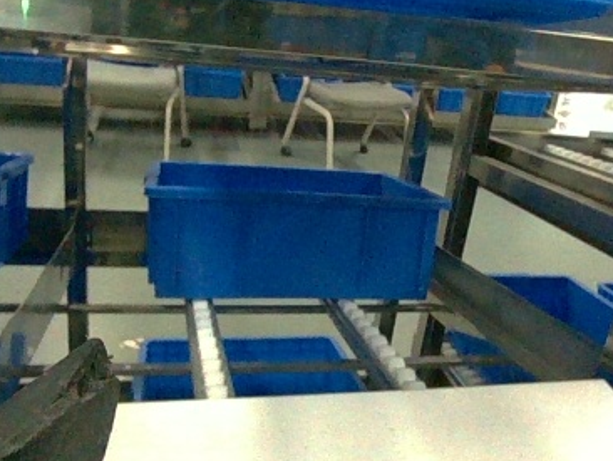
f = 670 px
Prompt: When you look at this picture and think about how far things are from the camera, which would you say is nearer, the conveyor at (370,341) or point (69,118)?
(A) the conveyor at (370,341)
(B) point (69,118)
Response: (A) the conveyor at (370,341)

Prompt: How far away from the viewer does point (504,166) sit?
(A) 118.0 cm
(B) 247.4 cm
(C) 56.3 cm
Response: (A) 118.0 cm

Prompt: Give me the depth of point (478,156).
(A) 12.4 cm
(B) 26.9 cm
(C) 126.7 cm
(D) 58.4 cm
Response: (C) 126.7 cm

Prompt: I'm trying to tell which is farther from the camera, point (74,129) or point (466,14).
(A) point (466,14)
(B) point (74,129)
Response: (B) point (74,129)

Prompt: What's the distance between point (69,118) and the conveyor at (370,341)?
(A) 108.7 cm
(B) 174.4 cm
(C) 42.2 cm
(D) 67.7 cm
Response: (D) 67.7 cm

